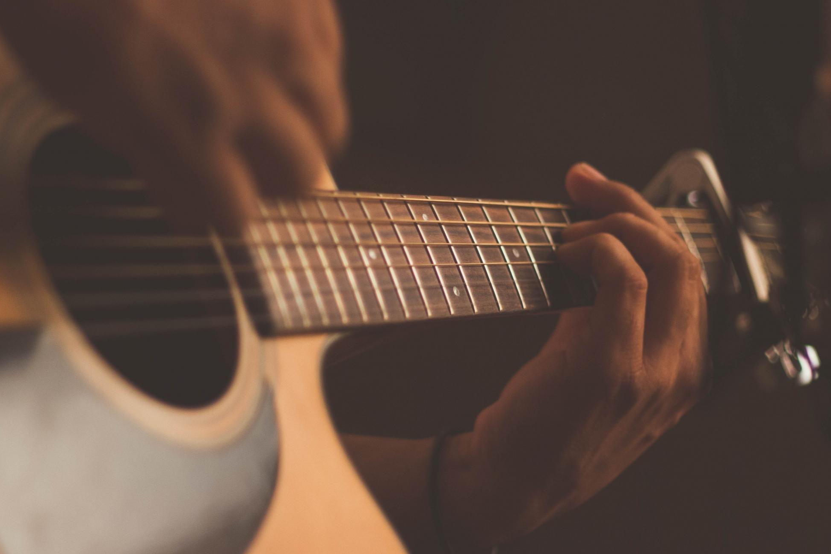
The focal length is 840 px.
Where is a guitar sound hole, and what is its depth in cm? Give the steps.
Position in the image: (131, 275)
Opposite edges: (42, 143), (217, 398)
Span in the image = √((217 − 42)² + (398 − 143)²) = 309 px
Real span ≈ 10.0 cm
Distance = focal length × real span / span in the image = 840 × 10.0 / 309 = 27.2 cm
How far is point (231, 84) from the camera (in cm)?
22.2
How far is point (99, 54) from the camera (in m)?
0.21
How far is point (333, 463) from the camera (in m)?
0.31
